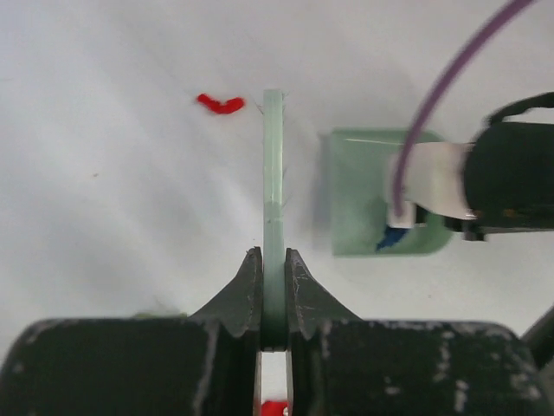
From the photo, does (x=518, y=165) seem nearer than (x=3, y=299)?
Yes

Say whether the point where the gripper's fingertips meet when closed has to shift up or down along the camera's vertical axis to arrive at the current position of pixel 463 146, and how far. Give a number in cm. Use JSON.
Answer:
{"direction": "up", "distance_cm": 6.5}

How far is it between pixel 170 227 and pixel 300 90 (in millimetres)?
218

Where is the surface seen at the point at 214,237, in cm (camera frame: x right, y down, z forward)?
(-7.5, 3.0, 38.6)

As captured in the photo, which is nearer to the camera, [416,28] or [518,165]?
[518,165]

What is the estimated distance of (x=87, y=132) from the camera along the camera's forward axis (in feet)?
1.25

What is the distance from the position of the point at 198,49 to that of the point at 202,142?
0.356 feet

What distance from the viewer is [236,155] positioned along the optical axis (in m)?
0.39

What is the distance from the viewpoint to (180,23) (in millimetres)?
390

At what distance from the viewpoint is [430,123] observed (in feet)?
1.32

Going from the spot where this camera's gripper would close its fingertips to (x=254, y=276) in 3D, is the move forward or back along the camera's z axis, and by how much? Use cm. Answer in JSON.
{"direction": "back", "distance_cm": 4.3}

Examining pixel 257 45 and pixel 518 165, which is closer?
pixel 518 165

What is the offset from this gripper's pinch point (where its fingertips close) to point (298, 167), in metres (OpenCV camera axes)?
(0.023, -0.068, 0.244)

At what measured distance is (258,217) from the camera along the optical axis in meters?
0.39

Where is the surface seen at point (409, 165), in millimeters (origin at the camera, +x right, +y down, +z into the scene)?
(101, -36, 263)

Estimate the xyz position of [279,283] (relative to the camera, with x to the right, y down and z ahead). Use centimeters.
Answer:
(0.0, 2.2, 10.1)

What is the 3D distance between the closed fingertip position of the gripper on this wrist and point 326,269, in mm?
254

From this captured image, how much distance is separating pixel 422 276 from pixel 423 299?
1.04 inches

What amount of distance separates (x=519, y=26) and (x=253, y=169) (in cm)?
37.2

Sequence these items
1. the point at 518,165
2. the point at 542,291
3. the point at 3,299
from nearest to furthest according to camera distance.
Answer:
1. the point at 518,165
2. the point at 3,299
3. the point at 542,291

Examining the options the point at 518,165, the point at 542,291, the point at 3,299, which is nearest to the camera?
the point at 518,165

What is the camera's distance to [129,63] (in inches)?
15.18

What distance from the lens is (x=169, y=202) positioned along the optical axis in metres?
0.38

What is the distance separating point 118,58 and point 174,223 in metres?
0.20

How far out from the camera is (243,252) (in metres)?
0.39

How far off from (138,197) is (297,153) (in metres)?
0.19

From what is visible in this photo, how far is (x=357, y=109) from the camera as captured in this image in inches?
15.69
